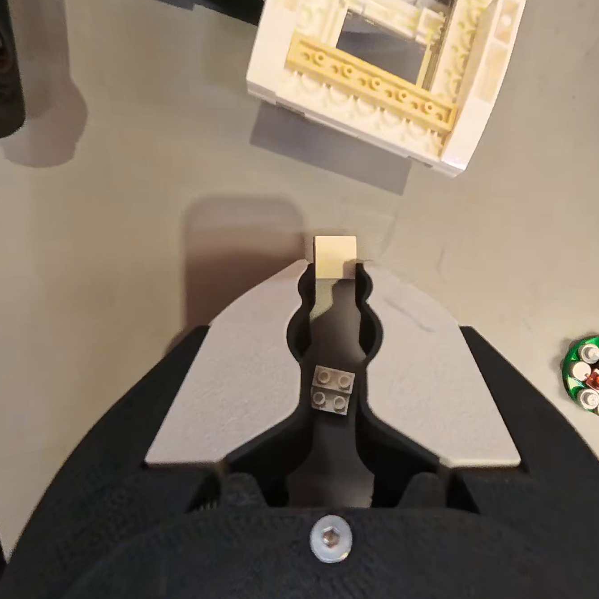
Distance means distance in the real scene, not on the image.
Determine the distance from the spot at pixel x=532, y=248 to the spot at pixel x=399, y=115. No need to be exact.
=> 0.09 meters.
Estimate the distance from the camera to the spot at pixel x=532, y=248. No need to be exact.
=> 0.14 meters.
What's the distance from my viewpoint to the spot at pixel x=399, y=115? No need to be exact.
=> 0.10 meters.
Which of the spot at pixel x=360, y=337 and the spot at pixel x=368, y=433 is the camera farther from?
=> The spot at pixel x=360, y=337.
